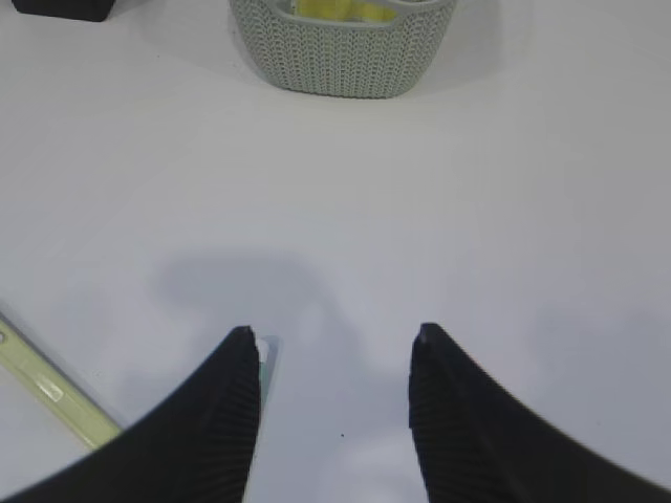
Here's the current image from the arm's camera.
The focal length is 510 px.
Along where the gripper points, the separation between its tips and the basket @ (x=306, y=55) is 254 millimeters.
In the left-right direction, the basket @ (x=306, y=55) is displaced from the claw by 12 millimeters left.
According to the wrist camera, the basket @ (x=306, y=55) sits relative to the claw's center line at 39 millimeters up.
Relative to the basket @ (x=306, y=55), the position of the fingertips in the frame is lower.
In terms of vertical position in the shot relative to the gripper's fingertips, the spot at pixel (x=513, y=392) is further down.
